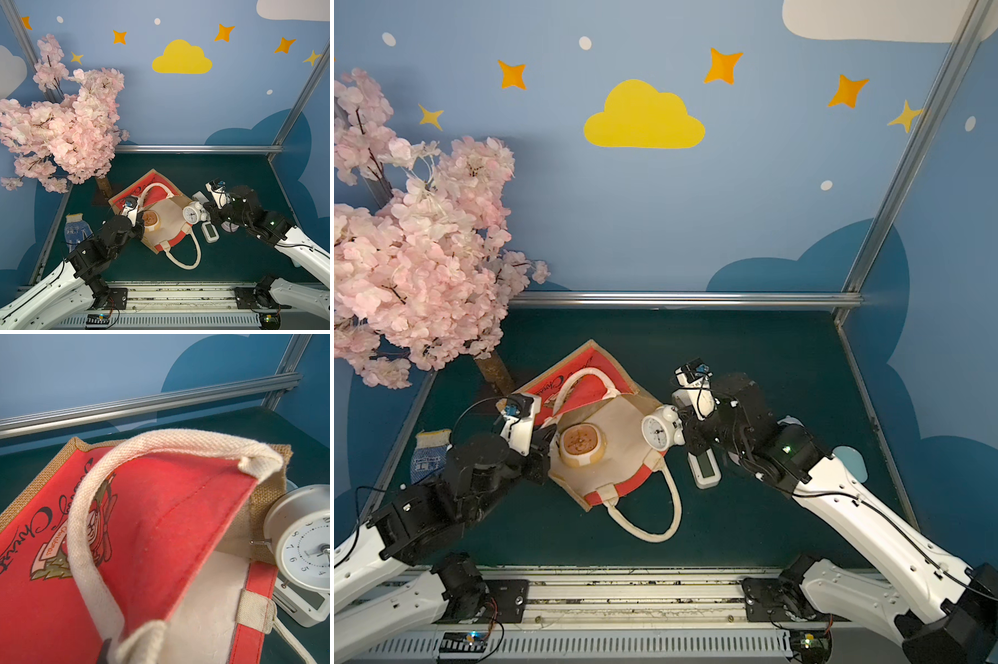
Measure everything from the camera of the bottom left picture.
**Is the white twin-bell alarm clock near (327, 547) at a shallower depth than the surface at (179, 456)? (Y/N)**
N

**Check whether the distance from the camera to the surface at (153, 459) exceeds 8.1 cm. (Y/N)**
Y

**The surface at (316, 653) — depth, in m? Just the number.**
0.332

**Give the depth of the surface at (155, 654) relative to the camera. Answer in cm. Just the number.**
7.0

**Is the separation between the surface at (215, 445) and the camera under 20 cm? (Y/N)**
Y

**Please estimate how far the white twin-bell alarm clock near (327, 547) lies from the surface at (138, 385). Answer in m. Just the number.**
0.492

